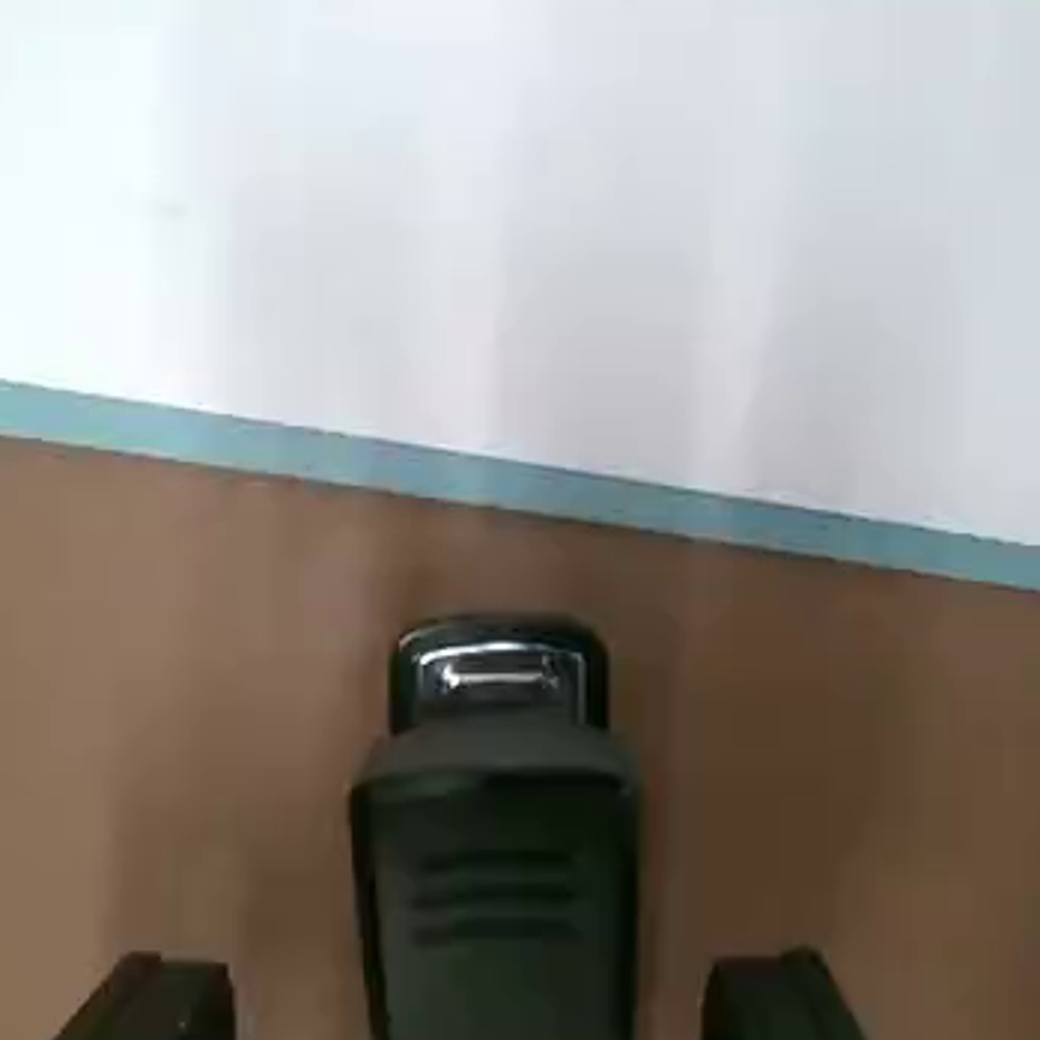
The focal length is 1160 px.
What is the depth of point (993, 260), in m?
0.21
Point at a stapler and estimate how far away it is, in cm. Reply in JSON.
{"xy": [490, 993], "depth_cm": 14.4}
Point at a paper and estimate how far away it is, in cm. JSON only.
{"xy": [576, 186], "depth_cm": 20.0}
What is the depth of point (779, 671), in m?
0.21
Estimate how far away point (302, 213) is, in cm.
19.8
